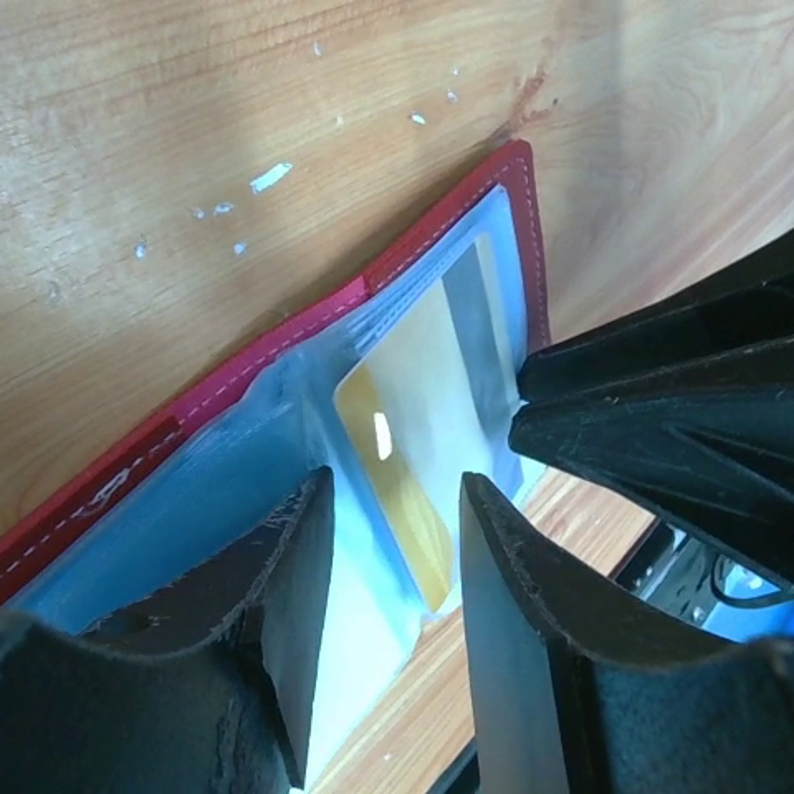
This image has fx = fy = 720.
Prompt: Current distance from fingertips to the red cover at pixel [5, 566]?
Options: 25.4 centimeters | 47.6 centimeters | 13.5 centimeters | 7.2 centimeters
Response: 7.2 centimeters

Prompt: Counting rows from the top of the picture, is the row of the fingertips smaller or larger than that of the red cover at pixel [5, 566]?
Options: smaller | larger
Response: smaller

